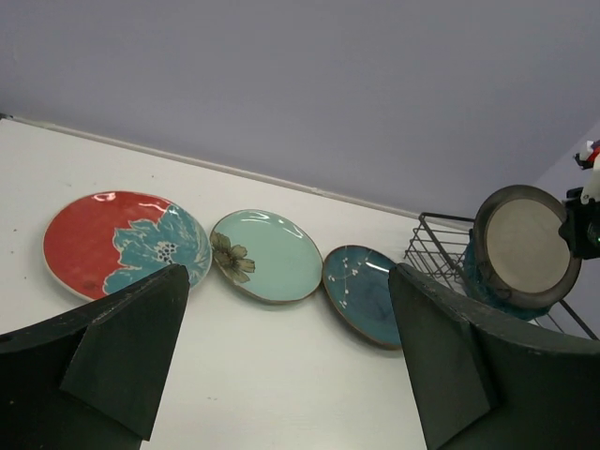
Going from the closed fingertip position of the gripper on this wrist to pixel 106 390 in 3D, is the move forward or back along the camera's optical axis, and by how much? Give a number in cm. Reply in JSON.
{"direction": "back", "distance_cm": 6.0}

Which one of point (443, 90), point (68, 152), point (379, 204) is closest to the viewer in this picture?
point (68, 152)

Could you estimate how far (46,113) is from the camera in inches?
25.26

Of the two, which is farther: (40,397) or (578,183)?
(578,183)

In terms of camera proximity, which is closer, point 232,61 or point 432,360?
point 432,360

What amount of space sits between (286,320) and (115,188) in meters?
0.346

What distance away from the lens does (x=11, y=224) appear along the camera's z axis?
47.0 centimetres

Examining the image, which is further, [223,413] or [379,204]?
[379,204]

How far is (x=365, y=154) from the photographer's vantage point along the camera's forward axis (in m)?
0.811

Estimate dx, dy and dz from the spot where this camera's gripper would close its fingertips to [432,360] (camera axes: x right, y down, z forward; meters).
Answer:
(0.043, 0.021, -0.045)

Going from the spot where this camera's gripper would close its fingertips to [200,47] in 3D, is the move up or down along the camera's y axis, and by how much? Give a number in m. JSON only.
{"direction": "up", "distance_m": 0.321}

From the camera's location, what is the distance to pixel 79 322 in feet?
0.283

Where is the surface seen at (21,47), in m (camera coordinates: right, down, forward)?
(-0.439, -0.285, 0.566)

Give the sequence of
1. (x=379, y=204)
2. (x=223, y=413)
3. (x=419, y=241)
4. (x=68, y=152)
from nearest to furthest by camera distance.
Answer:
(x=223, y=413), (x=68, y=152), (x=419, y=241), (x=379, y=204)

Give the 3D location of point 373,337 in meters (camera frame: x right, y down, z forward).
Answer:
(0.109, 0.165, 0.562)

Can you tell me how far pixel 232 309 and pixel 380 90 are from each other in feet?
1.628

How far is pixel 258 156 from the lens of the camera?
0.773 meters

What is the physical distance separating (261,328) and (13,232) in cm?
34.3

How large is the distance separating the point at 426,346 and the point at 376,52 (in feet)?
2.160

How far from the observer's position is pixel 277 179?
0.810 m

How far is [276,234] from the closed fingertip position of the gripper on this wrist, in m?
0.509

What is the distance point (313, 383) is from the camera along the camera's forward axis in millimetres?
485

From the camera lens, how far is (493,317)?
8.9cm

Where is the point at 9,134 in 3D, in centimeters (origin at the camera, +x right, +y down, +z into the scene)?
(-46.8, -15.3, 57.9)

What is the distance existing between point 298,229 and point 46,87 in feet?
1.612

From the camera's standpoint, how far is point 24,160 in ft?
1.818

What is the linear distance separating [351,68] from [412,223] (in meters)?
0.414
